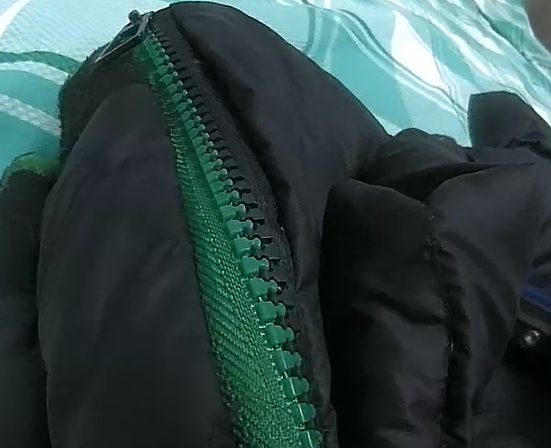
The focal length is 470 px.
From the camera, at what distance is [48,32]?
169 mm

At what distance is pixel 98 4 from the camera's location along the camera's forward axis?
19.5cm

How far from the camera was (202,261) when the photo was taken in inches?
3.03

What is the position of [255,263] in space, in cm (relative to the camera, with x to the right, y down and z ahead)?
(-0.3, 0.6, 7.6)

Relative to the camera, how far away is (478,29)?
0.790 meters

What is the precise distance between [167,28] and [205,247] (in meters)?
0.064

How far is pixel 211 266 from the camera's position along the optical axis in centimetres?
7.6

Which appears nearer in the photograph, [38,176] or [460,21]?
[38,176]

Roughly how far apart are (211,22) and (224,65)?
0.062 feet

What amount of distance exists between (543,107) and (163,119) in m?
0.830

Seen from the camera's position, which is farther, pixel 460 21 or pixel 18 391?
pixel 460 21

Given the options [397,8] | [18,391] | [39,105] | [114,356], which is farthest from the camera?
[397,8]

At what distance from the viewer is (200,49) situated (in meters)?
0.103

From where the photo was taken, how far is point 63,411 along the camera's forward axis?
68mm

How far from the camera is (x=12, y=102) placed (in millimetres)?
145

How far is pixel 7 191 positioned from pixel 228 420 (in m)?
0.098

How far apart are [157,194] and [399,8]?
1.671ft

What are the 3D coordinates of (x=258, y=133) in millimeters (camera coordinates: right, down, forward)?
(-4, -18, 93)

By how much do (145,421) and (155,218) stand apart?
0.035 meters

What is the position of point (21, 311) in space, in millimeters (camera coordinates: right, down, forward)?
(-65, 21, 104)

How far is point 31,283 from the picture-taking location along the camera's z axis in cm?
10.9

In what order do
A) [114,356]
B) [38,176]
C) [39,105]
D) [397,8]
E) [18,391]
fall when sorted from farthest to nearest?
[397,8] > [39,105] > [38,176] > [18,391] > [114,356]
